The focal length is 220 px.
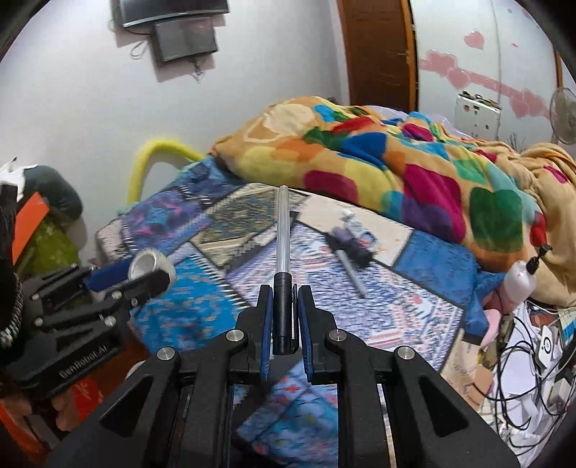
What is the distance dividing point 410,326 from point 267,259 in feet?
0.769

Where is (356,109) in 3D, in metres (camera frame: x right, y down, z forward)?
(0.356, -0.609, 0.881)

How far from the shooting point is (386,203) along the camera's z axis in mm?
414

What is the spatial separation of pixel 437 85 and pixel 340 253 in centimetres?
194.0

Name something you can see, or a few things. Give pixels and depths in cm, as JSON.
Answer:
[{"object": "pen", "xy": [283, 252], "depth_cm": 14.4}]

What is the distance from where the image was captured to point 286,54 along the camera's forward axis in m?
1.440

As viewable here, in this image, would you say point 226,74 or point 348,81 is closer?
point 226,74

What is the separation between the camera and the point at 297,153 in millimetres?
529

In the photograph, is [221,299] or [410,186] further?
[410,186]

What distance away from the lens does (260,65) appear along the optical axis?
1315 millimetres

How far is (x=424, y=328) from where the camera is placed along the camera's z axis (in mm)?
219

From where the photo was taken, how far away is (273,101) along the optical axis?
1.586 m

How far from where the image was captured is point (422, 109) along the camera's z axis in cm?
138.9

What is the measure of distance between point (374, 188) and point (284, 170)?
22.2 cm

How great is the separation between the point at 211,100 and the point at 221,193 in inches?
42.14

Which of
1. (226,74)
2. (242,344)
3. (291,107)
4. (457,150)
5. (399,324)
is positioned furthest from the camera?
(226,74)

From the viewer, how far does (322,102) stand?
2.408 feet

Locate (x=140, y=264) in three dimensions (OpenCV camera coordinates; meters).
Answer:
(-0.118, 0.021, 0.158)
